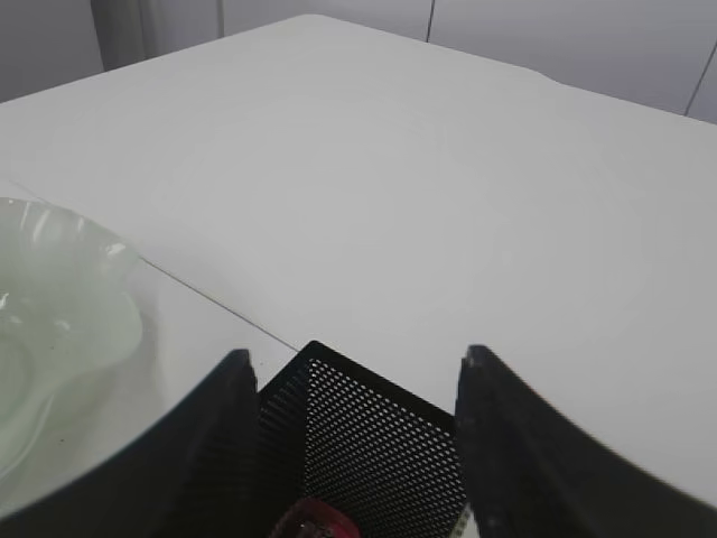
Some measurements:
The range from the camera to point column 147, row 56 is 1.39 m.
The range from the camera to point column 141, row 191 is 0.47 m.
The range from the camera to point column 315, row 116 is 0.62 m.
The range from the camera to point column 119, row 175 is 0.49 m.
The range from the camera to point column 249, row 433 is 0.11 m.
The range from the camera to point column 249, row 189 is 0.48 m.
